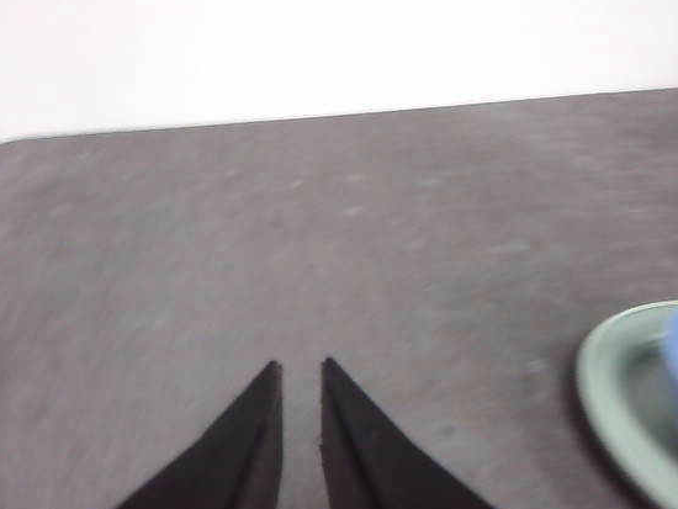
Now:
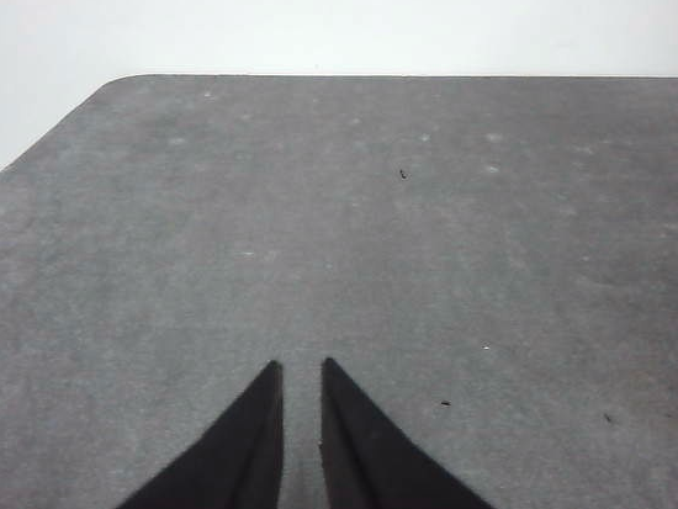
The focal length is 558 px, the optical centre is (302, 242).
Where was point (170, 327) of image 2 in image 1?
[69, 410]
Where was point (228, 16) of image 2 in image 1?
[98, 78]
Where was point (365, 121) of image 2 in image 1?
[241, 171]
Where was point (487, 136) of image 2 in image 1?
[349, 177]
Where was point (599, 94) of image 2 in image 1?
[442, 125]
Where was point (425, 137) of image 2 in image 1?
[295, 183]
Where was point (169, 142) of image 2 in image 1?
[50, 213]
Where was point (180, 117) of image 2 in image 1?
[59, 184]
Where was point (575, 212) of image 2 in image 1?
[421, 245]
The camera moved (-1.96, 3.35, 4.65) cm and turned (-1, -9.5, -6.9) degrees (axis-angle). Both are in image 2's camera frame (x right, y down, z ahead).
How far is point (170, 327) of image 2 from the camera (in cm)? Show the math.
Same point in image 1: (69, 410)
Lens distortion: small
Corrected for the turn = (69, 410) rotated by (1, 9.5, 6.9) degrees = (156, 369)
Disparity in y = 369 - 327 = 42 px
Pixels from centre = 369 - 242 = 127 px
Depth = (focal length * move down - pixels from centre * move ahead) / disparity = (558 * 3.35 - 127 * 4.65) / 42 = (1869.3 - 590.55) / 42 = 1278.75 / 42 = 30.4 cm
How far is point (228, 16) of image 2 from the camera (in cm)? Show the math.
Same point in image 1: (98, 78)
Lens distortion: small
Corrected for the turn = (98, 78) rotated by (1, 9.5, 6.9) degrees = (217, 57)
Disparity in y = 57 - 16 = 41 px
Pixels from centre = 57 - 242 = -185 px
Depth = (focal length * move down - pixels from centre * move ahead) / disparity = (558 * 3.35 - (-185) * 4.65) / 41 = (1869.3 - (-860.25)) / 41 = 2729.55 / 41 = 66.6 cm
